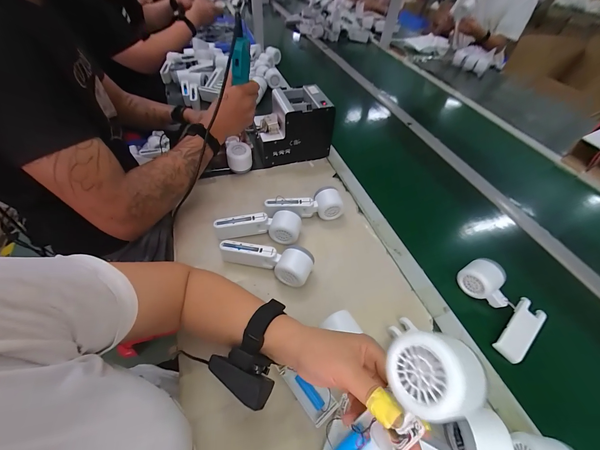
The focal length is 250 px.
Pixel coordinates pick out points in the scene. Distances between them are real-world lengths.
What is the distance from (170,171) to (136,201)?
75 millimetres

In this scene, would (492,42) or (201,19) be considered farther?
(492,42)

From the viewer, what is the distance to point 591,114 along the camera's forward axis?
51.39 inches

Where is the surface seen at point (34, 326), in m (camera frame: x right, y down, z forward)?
(-0.180, 0.068, 0.172)

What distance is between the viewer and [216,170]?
0.630 meters

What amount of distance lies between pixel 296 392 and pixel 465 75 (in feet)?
4.831

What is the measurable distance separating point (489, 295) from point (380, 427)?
33.6 centimetres

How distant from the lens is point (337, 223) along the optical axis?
55.7 centimetres

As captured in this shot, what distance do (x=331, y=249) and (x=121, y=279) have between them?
358 millimetres

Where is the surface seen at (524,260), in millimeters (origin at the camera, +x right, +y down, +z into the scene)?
(516, 83, 586)

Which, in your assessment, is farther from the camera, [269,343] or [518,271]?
[518,271]

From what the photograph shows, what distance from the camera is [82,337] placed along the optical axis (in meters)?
0.204

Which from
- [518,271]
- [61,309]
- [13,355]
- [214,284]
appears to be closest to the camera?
[13,355]

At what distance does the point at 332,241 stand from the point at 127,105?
621mm

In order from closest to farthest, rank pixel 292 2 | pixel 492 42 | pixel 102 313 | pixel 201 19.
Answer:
1. pixel 102 313
2. pixel 201 19
3. pixel 492 42
4. pixel 292 2

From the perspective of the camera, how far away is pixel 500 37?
4.049 feet

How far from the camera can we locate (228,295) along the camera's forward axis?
32.2cm

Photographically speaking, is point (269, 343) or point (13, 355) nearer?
point (13, 355)

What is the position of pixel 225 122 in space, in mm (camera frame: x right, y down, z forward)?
(-155, -211, 526)

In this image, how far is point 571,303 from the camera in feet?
1.673

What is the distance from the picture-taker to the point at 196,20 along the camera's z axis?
1090 mm

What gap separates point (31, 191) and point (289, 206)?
436 millimetres

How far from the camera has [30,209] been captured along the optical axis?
1.591 ft
